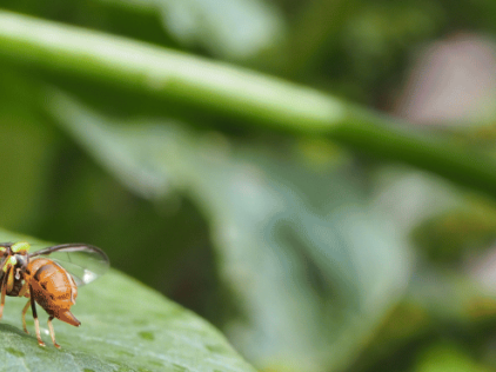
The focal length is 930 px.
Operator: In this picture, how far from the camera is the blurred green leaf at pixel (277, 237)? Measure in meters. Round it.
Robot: approx. 0.08m
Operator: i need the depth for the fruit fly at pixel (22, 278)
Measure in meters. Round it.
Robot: approx. 0.04m
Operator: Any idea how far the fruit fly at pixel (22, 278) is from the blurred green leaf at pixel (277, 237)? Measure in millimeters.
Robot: approx. 39mm
